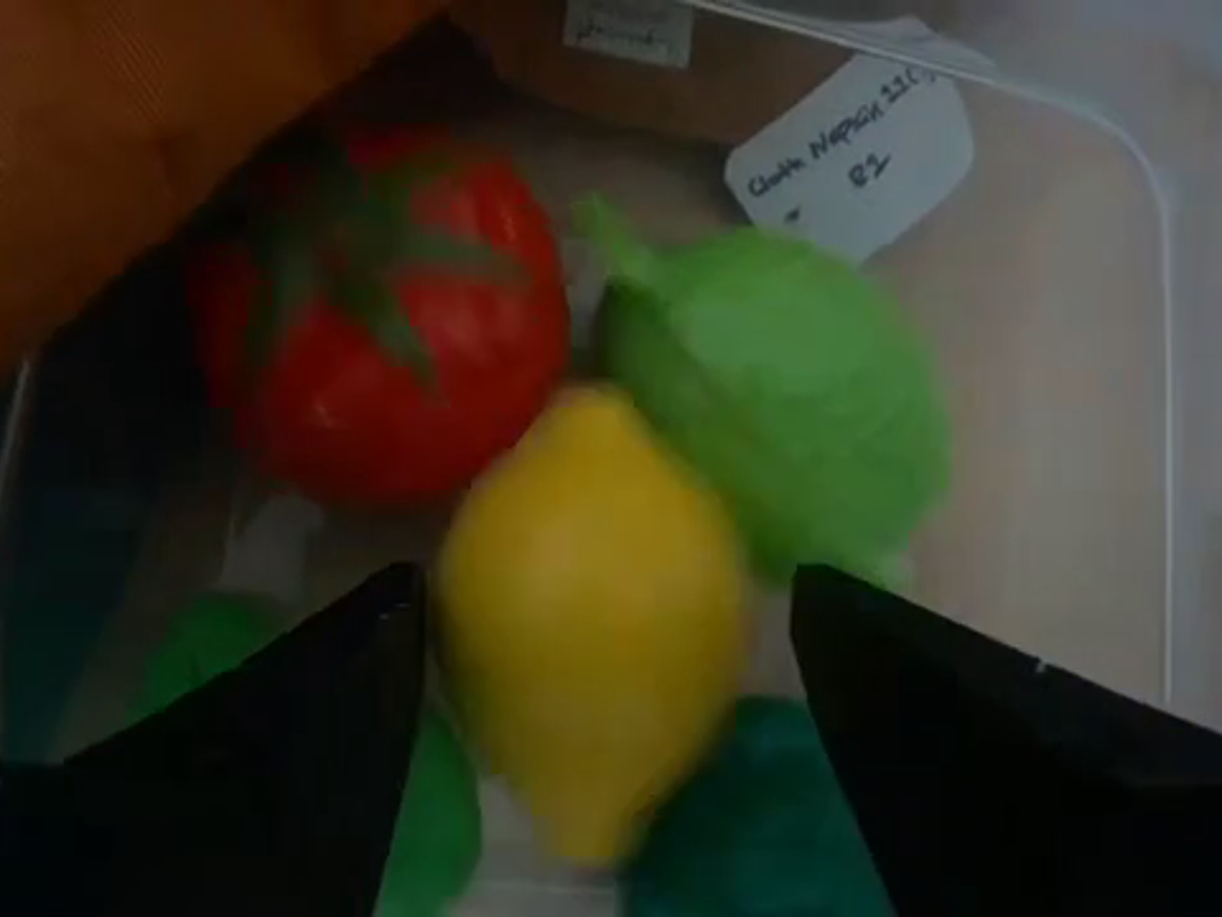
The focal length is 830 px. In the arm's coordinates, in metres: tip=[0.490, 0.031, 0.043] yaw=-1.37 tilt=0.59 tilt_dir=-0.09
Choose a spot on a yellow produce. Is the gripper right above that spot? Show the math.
Yellow produce: pixel (591, 576)
Going straight down, the gripper lands at: (613, 610)
Error right in the picture ≈ -0.004 m
Error up in the picture ≈ 0.004 m
Picture right, in the arm's axes = (cos(yaw), sin(yaw)) = (cos(-1.37), sin(-1.37)) = (0.199, -0.980)
Picture up, in the arm's axes = (-sin(yaw), cos(yaw)) = (0.980, 0.199)
Move = error right × picture right + error up × picture up = -0.004 × (0.199, -0.980) + 0.004 × (0.980, 0.199) = (0.003, 0.005) m
Target = tip + move = (0.490, 0.031) + (0.003, 0.005) = (0.493, 0.036) m
Distance to move = √(0.003² + 0.005²) = 0.006 m
Lined up (within 0.02 m)? 0.006 < 0.02, so yes
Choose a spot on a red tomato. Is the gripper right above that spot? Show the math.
Red tomato: pixel (375, 434)
Going straight down, the gripper lands at: (613, 610)
Error right in the picture ≈ -0.032 m
Error up in the picture ≈ 0.022 m
Picture right, in the arm's axes = (cos(yaw), sin(yaw)) = (cos(-1.37), sin(-1.37)) = (0.199, -0.980)
Picture up, in the arm's axes = (-sin(yaw), cos(yaw)) = (0.980, 0.199)
Move = error right × picture right + error up × picture up = -0.032 × (0.199, -0.980) + 0.022 × (0.980, 0.199) = (0.015, 0.036) m
Target = tip + move = (0.490, 0.031) + (0.015, 0.036) = (0.505, 0.067) m
Distance to move = √(0.015² + 0.036²) = 0.039 m
Lined up (within 0.02 m)? 0.039 ≥ 0.02, so no
